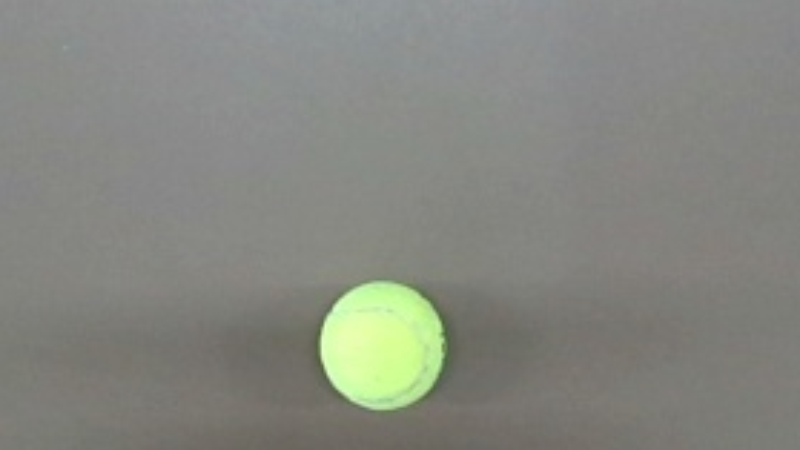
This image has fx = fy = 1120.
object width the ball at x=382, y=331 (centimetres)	6.4
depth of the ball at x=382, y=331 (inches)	22.1
